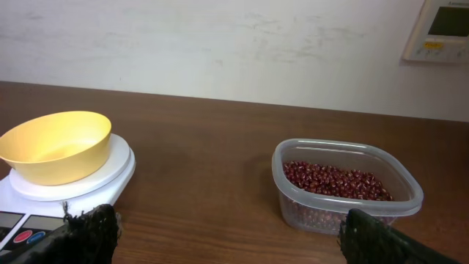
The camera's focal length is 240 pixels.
The approach-axis offset between the TCP and the pale yellow bowl seen at (56, 145) is 0.223 m.
The straight-line distance between the gripper tips and the white scale seen at (44, 198) is 0.283 m.
Relative to the gripper, the pale yellow bowl seen at (56, 145) is on the left.
